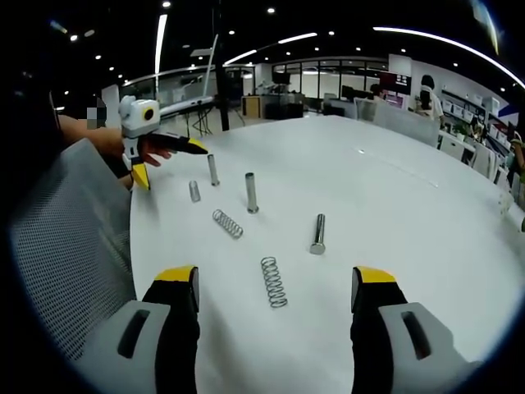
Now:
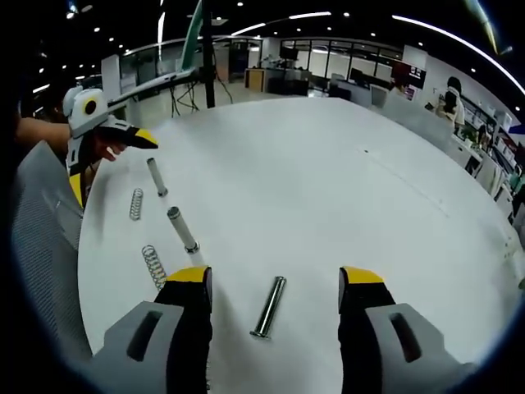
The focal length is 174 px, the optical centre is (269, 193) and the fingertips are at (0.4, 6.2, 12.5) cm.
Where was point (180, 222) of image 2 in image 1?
[252, 184]
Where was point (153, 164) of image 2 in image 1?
[212, 159]
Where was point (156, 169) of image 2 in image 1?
[213, 163]
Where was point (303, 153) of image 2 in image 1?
[314, 157]
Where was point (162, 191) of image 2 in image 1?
[215, 182]
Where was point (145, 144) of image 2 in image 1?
[196, 150]
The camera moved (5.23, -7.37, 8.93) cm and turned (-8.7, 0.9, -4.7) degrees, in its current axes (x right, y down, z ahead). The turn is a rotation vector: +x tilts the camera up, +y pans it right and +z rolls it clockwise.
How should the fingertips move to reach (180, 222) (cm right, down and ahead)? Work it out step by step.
In image 1: (252, 184)
Lens distortion: too large to triangulate
Depth by eye ≈ 13.2 cm
Right of the camera ≈ -7.5 cm
Down from the camera ≈ 2.5 cm
Offset = (right, down, depth) - fingertips = (-7.5, 2.5, 13.2) - (0.4, 6.2, 12.5) = (-7.9, -3.7, 0.7) cm
Between the fingers? no
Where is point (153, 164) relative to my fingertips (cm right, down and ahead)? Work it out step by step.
In image 1: (212, 159)
Lens distortion: too large to triangulate
Depth by eye ≈ 18.9 cm
Right of the camera ≈ -15.1 cm
Down from the camera ≈ -3.8 cm
Offset = (right, down, depth) - fingertips = (-15.1, -3.8, 18.9) - (0.4, 6.2, 12.5) = (-15.5, -10.0, 6.4) cm
Between the fingers? no
